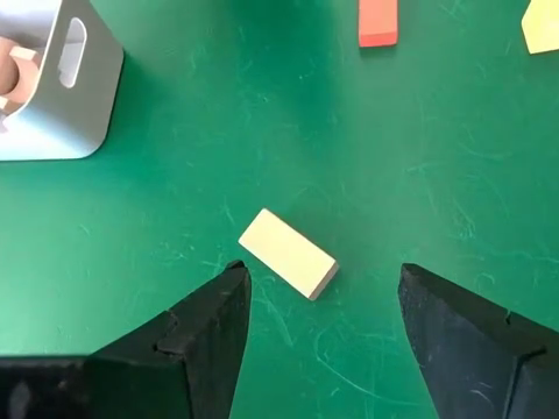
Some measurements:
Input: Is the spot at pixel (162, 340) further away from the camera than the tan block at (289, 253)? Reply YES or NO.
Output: NO.
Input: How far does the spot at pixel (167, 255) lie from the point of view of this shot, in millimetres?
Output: 294 millimetres.
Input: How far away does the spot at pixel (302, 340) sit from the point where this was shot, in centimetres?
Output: 25.2 centimetres.
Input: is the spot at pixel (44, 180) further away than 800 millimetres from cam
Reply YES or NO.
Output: NO.
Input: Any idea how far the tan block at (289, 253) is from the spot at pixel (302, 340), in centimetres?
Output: 6.2 centimetres.
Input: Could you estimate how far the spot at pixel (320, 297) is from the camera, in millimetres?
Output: 257 millimetres.
